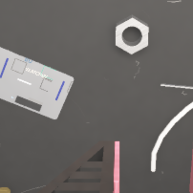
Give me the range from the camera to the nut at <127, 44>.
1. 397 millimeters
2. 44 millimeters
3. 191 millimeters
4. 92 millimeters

1

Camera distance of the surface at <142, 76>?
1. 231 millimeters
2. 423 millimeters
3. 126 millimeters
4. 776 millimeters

2

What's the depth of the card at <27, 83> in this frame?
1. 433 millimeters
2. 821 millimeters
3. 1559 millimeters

1

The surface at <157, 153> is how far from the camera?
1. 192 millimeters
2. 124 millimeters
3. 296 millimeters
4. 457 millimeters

4

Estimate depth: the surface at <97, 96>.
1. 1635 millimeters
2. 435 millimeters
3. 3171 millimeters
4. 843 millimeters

2

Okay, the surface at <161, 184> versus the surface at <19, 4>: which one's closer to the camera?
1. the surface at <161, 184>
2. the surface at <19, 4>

2

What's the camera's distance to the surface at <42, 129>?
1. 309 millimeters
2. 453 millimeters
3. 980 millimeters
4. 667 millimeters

2

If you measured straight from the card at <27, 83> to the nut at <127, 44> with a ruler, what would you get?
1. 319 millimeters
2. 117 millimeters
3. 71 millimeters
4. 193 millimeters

2

